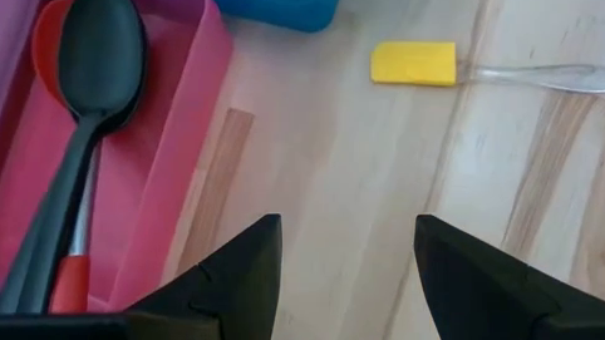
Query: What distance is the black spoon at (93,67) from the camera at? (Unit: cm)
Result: Somewhere near 30.6cm.
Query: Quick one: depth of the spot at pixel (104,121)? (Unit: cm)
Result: About 29.9cm.
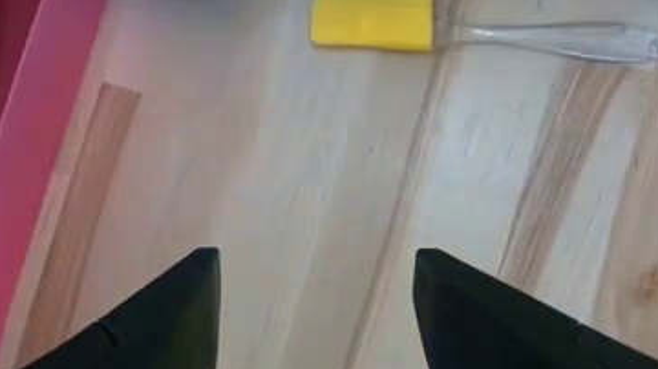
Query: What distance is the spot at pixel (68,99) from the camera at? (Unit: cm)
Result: Somewhere near 29.1cm.
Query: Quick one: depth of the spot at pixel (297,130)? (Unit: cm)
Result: About 29.9cm.
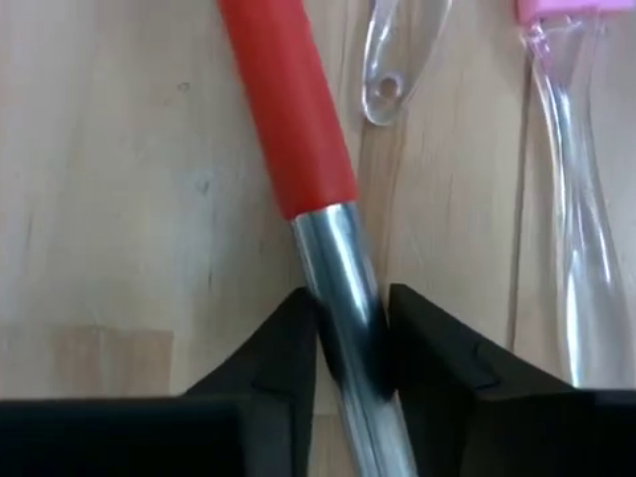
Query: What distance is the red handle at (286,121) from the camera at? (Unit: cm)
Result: Somewhere near 9.0cm.
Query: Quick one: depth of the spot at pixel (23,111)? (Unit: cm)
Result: About 9.6cm.
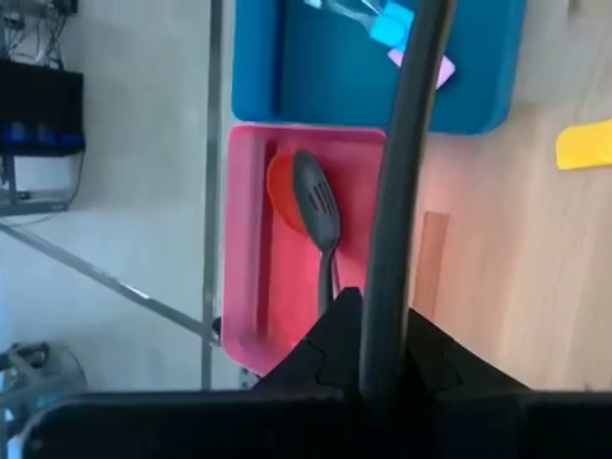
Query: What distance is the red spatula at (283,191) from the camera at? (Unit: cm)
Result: Somewhere near 43.7cm.
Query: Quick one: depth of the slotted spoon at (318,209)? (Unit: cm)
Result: About 40.4cm.
